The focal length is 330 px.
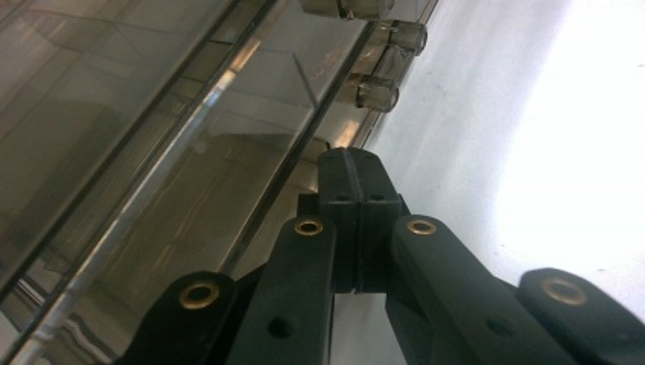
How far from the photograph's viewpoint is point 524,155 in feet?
0.341

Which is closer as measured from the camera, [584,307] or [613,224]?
[584,307]

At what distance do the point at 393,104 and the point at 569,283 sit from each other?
0.069m

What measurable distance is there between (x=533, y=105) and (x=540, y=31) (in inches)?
1.40

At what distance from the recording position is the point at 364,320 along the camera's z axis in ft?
0.310

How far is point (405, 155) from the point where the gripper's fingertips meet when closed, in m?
0.026

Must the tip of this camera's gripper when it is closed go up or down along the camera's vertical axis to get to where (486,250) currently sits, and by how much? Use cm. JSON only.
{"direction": "down", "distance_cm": 2.4}

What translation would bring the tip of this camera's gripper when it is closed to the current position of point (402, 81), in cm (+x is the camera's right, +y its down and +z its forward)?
(2.6, -3.5, 2.1)

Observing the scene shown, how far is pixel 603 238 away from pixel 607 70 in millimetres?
60

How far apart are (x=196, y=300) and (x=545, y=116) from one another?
0.116 metres

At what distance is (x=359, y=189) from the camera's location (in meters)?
0.079

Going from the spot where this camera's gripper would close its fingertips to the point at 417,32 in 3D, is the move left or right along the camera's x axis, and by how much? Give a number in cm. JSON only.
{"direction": "right", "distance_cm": 2.7}

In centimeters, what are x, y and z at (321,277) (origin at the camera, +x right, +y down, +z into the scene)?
(0.0, 1.6, 5.7)

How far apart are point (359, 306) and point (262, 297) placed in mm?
51

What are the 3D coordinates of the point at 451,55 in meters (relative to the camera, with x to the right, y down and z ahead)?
(0.051, -0.050, 0.129)

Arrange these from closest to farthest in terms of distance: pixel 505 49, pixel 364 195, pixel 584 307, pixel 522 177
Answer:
pixel 584 307 → pixel 364 195 → pixel 522 177 → pixel 505 49

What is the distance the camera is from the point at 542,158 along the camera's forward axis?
10.2 cm

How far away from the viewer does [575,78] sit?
0.111 meters

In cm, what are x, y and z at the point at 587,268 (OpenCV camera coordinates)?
(7.0, 2.3, 8.6)

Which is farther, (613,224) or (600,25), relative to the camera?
(600,25)

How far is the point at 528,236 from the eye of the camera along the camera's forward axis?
0.305 feet

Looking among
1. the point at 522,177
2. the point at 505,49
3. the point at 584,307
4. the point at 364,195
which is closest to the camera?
the point at 584,307

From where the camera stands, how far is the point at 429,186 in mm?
108

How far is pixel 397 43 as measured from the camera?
11.1cm

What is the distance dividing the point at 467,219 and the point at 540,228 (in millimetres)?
19

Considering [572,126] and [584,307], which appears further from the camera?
[572,126]

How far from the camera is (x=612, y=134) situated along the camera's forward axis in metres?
0.100
